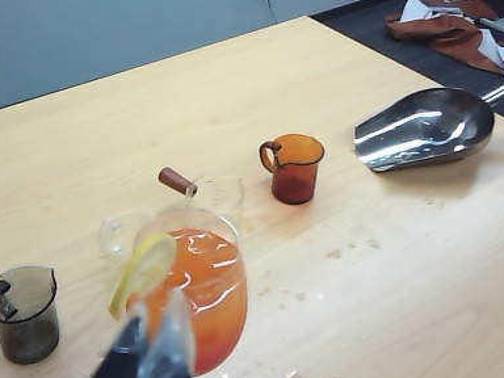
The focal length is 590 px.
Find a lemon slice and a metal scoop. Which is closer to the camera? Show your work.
Lemon slice: at (148, 265), depth ≈ 34.3 cm
Metal scoop: at (437, 125), depth ≈ 78.1 cm
Compare the depths: 34.3 < 78.1
Answer: lemon slice
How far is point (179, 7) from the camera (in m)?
2.32
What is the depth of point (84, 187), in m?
0.70
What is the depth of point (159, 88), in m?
0.89
